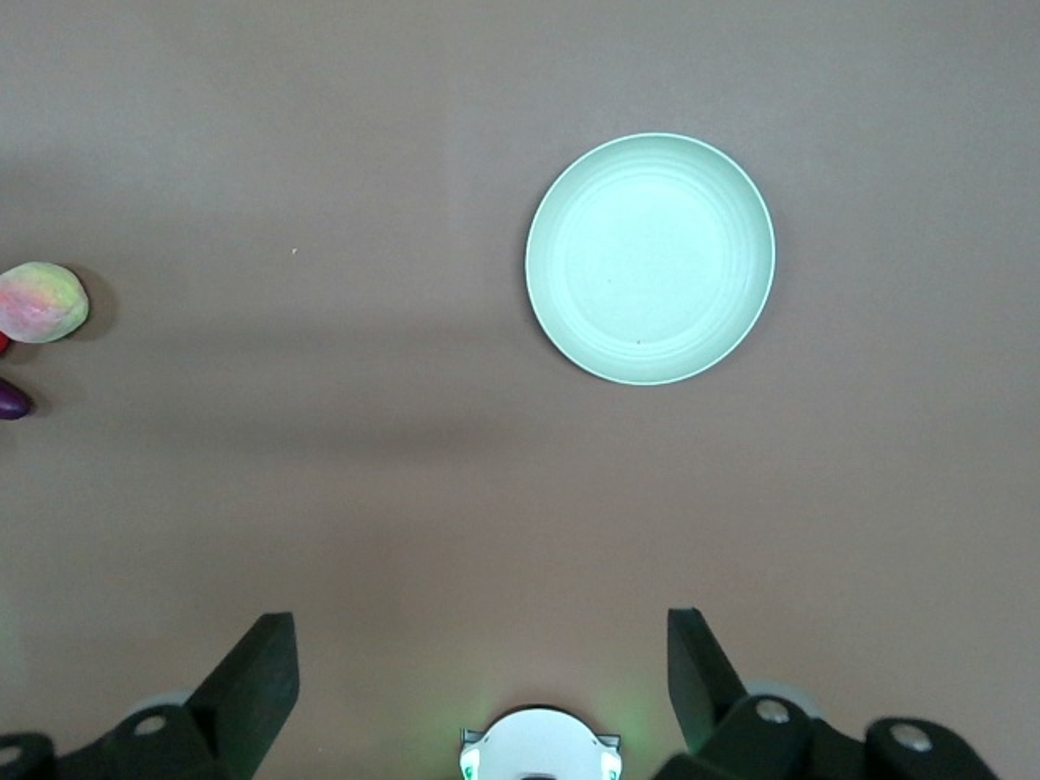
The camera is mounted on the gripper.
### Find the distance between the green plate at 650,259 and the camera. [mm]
The estimated depth of the green plate at 650,259 from the camera is 586 mm.

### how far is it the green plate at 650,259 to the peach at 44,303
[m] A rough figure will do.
The segment joining the green plate at 650,259 and the peach at 44,303 has a length of 0.57 m.

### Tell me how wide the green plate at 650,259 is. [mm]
Width-wise, the green plate at 650,259 comes in at 227 mm.

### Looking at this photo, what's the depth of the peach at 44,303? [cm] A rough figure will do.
The range from the camera to the peach at 44,303 is 58 cm.

